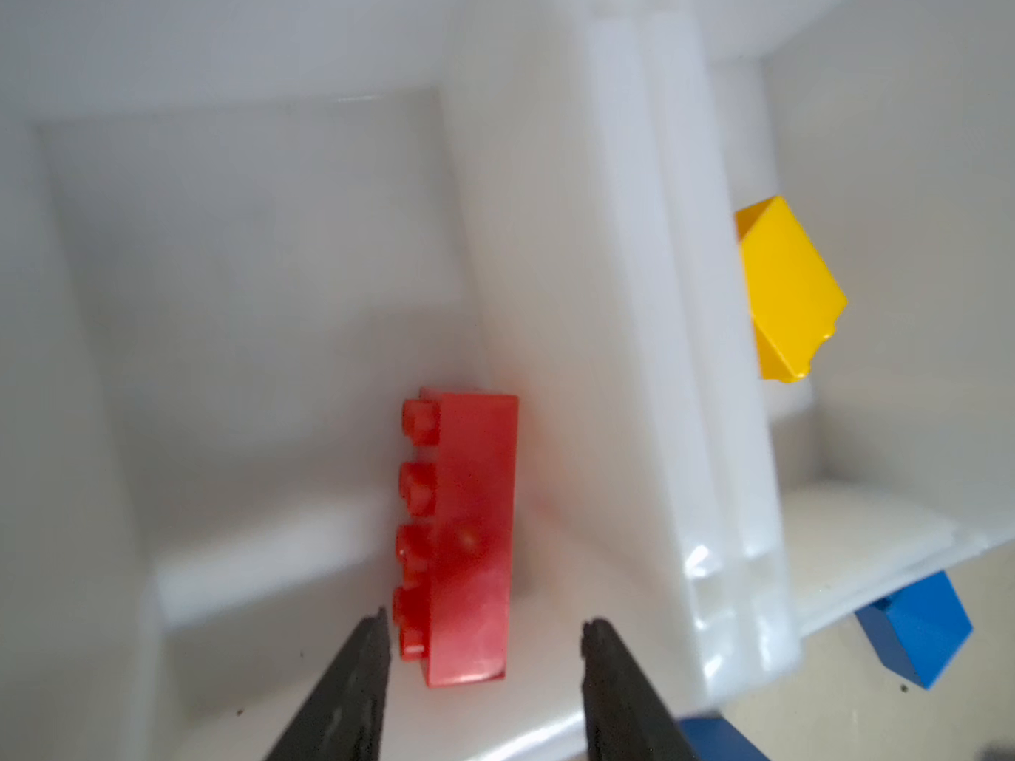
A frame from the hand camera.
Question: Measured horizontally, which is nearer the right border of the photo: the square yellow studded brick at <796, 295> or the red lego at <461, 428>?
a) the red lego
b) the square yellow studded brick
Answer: b) the square yellow studded brick

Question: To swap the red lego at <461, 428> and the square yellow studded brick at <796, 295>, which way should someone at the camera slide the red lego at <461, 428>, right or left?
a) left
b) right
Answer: b) right

